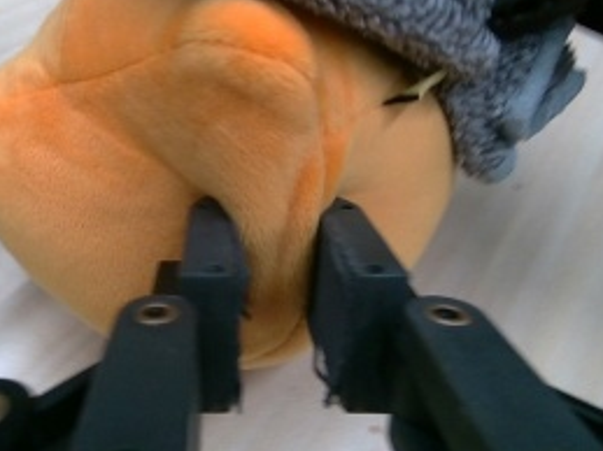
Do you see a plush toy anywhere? yes
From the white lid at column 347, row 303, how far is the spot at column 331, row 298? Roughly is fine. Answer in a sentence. I don't see any white lid in this image.
